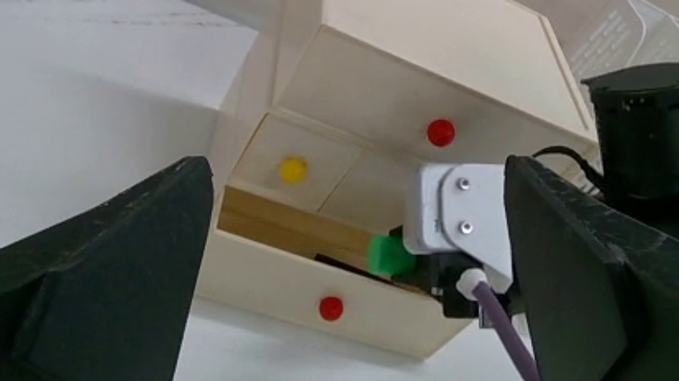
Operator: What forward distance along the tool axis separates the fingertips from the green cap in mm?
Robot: ~108 mm
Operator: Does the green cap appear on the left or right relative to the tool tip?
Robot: right
